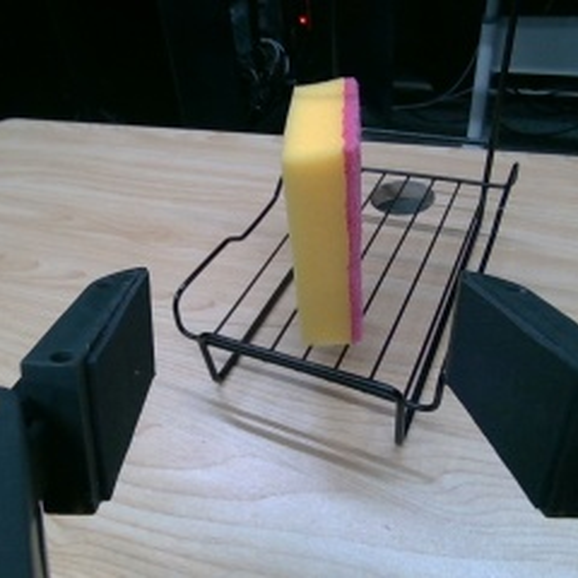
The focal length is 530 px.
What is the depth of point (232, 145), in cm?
52.7
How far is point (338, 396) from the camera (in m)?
0.285
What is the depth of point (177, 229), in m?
0.431
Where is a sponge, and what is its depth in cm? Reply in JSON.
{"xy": [323, 210], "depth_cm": 21.0}
